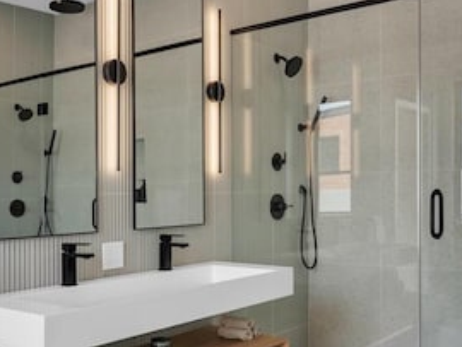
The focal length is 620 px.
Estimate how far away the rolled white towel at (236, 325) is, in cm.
290.8
